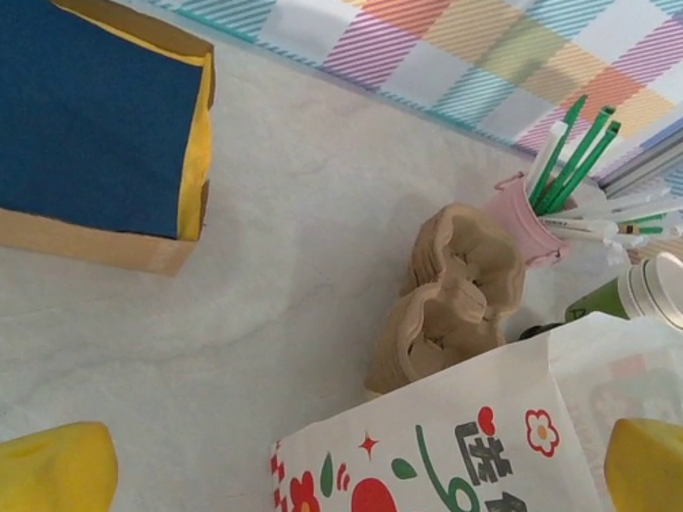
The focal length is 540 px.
Tell me the distance between the camera and the surface at (211, 366). Roughly is fine.

0.40 m

Depth to the surface at (37, 181), please. Roughly is fine.

0.36 m

Find the distance between the surface at (636, 360) and the camera. Roughly is fine.

0.22 m

